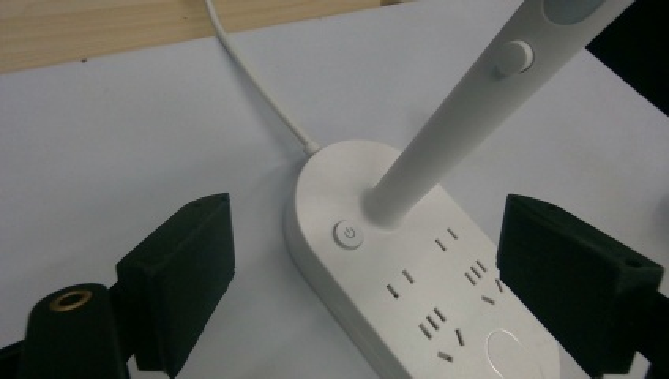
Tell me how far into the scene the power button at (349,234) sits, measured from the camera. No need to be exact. ~18 cm
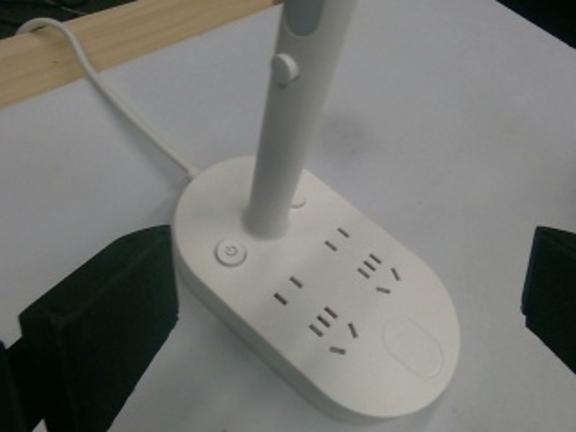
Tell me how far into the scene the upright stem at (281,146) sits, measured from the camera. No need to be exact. ~16 cm
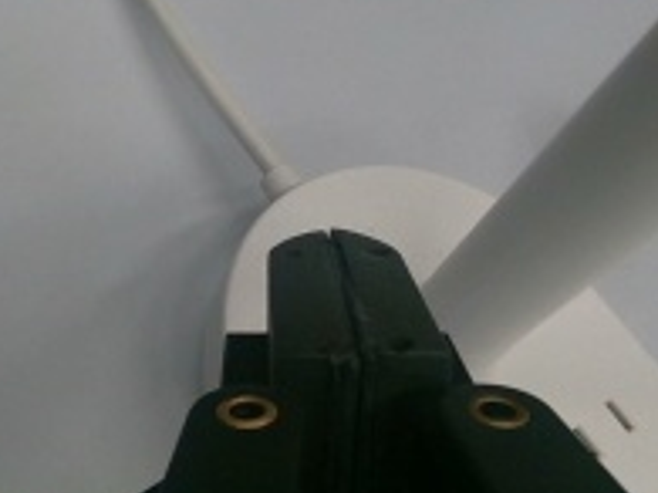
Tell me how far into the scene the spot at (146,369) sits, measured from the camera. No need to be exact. ~18 cm
